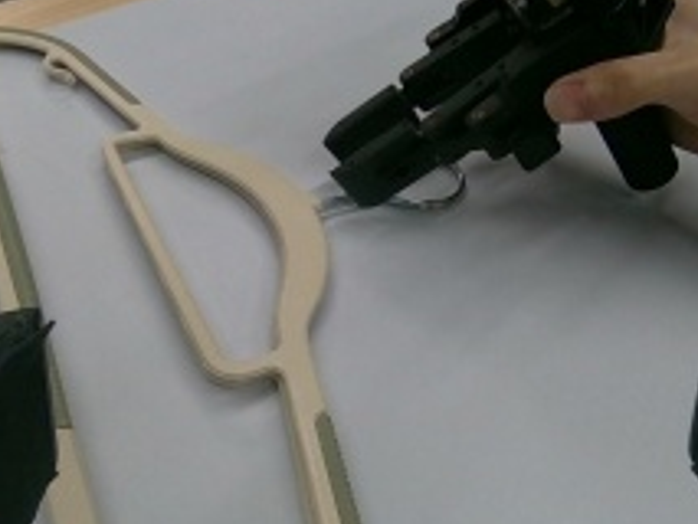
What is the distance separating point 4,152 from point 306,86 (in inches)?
6.26

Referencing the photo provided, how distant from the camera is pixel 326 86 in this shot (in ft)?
1.285

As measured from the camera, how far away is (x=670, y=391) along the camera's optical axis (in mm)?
256

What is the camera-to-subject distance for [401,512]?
0.209 m

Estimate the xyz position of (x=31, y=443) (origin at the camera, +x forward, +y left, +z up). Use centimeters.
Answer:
(8.3, 3.9, -2.2)

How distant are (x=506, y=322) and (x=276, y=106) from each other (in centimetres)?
17.3

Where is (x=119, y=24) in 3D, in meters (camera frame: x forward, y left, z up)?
(0.422, 0.138, 0.143)

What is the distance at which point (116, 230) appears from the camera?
11.28 inches

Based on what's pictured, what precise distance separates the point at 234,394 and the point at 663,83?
0.185 metres

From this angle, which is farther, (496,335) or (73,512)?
(496,335)

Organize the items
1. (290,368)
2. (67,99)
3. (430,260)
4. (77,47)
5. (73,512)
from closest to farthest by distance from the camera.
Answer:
(73,512) < (290,368) < (430,260) < (67,99) < (77,47)

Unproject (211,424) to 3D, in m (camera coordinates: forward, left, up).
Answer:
(0.223, 0.044, -0.052)

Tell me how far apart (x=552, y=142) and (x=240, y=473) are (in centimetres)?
16.7

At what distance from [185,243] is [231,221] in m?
0.023

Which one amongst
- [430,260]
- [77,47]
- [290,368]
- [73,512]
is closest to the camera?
[73,512]

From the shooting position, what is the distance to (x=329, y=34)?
1.441ft

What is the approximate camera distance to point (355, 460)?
220 mm

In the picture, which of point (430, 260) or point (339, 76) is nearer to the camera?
point (430, 260)

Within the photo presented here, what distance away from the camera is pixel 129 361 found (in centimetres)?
23.8

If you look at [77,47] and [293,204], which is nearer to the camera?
[293,204]

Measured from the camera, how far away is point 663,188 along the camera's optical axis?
1.151ft

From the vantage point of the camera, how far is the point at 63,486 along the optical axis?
0.199m

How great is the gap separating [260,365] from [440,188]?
0.449ft
